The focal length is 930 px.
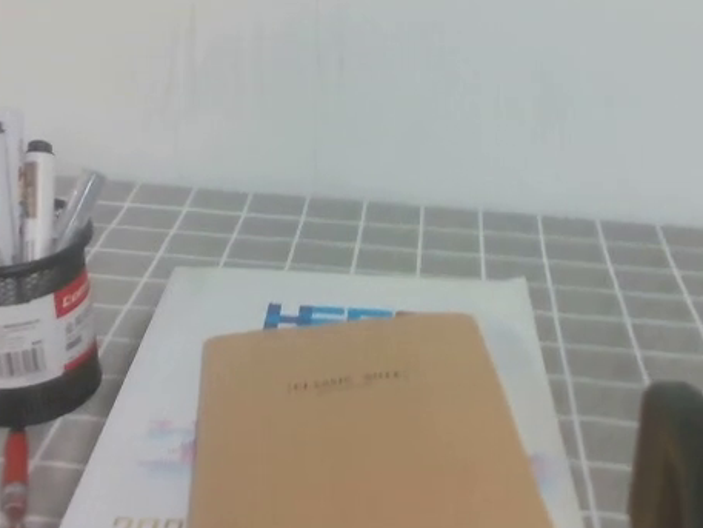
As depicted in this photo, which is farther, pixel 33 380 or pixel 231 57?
pixel 231 57

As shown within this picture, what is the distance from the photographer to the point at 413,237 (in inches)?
27.08

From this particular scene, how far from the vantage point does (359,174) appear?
2.407 ft

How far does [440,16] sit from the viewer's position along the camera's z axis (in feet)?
2.181

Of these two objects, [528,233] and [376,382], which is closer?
[376,382]

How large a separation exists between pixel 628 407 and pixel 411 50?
306mm

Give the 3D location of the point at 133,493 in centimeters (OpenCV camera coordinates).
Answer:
(-8.8, 9.2, 37.5)

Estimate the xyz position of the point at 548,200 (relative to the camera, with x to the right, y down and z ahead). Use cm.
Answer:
(15.4, -4.9, 72.6)

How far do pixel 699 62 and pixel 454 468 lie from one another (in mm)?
416

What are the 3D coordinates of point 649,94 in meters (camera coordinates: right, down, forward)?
(0.216, -0.123, 0.676)

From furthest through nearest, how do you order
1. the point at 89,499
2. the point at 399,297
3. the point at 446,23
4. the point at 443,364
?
1. the point at 446,23
2. the point at 399,297
3. the point at 443,364
4. the point at 89,499

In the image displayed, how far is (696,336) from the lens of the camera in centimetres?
58.5

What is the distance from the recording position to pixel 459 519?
351mm

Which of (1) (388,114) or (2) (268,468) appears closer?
(2) (268,468)

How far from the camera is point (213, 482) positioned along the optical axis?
368 mm

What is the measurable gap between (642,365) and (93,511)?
0.336 m

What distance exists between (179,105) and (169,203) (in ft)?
0.252

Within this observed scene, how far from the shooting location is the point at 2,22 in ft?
2.344

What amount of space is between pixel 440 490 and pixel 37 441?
21.9 cm

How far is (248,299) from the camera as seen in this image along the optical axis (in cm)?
51.2

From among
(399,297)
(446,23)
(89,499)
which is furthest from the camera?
(446,23)

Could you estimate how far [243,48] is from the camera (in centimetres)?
69.6

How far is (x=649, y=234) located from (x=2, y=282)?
476mm
